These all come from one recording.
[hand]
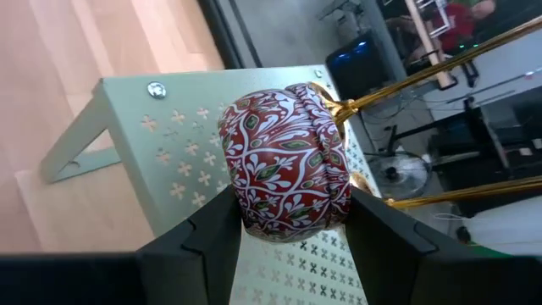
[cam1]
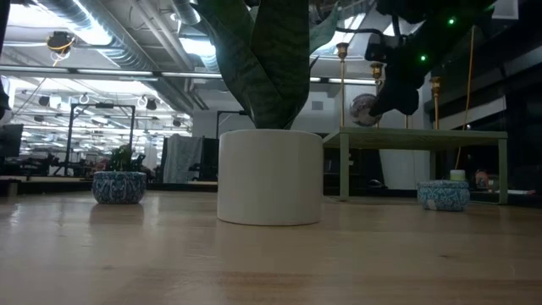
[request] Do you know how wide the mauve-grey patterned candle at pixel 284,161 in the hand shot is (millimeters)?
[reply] Approximately 38mm.
